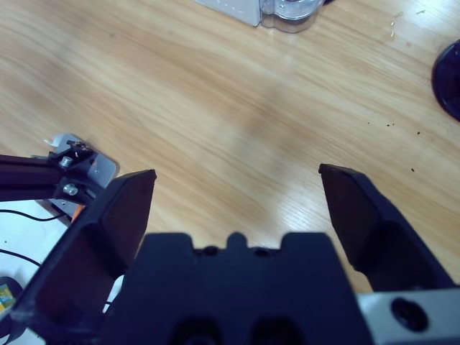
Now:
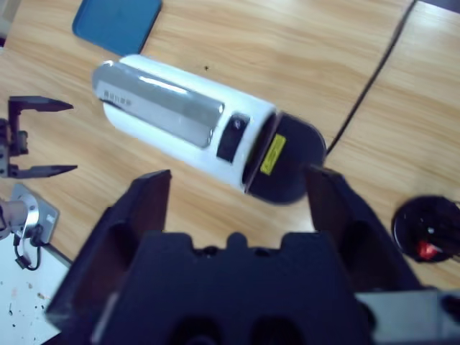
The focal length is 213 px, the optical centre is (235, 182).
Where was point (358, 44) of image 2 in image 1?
out of view
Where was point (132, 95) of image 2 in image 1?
out of view
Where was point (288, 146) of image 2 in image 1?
out of view
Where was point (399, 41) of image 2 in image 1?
out of view
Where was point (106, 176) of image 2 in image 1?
[46, 23]
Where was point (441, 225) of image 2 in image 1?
out of view
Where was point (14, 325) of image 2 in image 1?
out of view
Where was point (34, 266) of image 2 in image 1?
out of view
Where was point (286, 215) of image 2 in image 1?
[290, 64]
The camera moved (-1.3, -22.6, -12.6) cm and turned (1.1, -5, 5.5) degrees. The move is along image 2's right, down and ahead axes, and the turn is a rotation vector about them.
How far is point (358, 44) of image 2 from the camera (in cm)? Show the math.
In image 1: out of view, so can't triangulate
Depth by eye ≈ 37.9 cm
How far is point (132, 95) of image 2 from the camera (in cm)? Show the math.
In image 1: out of view, so can't triangulate
Depth by eye ≈ 23.5 cm
